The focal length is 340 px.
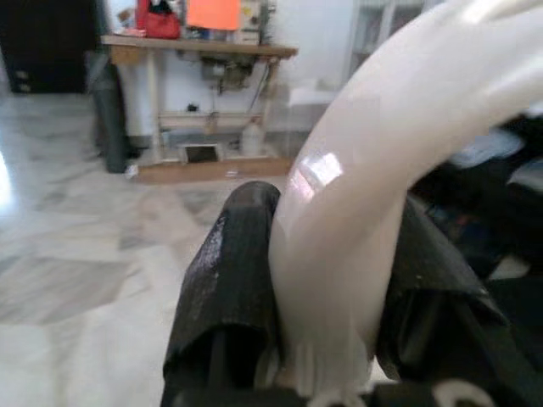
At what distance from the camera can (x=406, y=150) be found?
60mm

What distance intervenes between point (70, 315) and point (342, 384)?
1.148 meters

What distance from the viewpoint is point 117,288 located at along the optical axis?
110.0 centimetres

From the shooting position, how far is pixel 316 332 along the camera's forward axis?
0.200ft

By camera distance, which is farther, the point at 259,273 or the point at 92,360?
the point at 92,360

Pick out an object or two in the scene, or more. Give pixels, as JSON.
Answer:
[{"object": "dustpan handle", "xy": [356, 211]}]

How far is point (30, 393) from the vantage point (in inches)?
32.10

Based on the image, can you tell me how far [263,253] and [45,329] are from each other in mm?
1145

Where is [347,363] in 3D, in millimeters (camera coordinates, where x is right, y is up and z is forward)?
(14, -31, 64)

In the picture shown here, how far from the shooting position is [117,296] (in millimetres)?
1070

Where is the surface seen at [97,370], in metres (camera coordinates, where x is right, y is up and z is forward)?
(-0.445, -0.439, 0.868)

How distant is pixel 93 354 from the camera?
900 mm

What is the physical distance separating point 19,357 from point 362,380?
3.662ft

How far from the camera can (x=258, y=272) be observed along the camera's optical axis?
60 millimetres

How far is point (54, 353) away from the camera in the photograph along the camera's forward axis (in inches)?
35.21

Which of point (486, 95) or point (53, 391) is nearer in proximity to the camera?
point (486, 95)

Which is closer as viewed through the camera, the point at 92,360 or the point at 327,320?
the point at 327,320

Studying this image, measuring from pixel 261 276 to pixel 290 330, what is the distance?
1.1 centimetres
